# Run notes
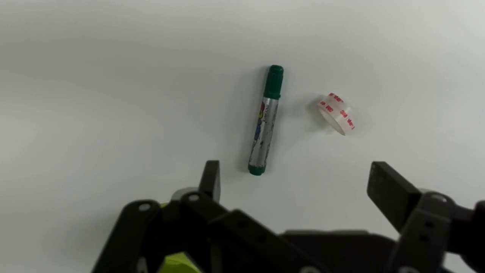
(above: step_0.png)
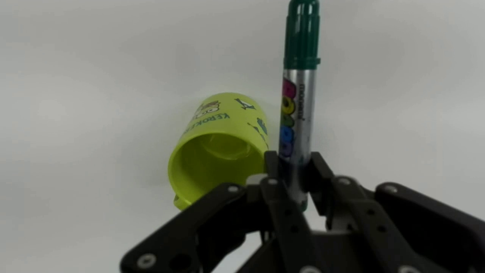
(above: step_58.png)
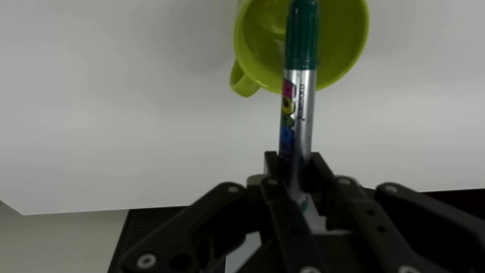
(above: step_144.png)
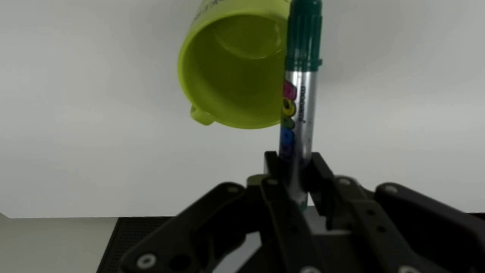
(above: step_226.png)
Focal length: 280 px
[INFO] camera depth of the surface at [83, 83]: 0.309 metres
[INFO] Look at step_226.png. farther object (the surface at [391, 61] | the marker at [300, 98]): The surface at [391, 61]
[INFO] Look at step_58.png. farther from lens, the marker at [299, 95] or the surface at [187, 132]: The surface at [187, 132]
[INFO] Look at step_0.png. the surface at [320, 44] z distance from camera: 0.291 metres
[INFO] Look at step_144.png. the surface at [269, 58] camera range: 0.239 metres
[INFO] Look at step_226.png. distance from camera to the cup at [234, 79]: 0.239 metres
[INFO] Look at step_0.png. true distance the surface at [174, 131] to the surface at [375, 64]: 0.231 metres
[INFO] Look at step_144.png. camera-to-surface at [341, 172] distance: 0.447 metres
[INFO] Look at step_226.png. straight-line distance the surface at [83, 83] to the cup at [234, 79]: 0.184 metres
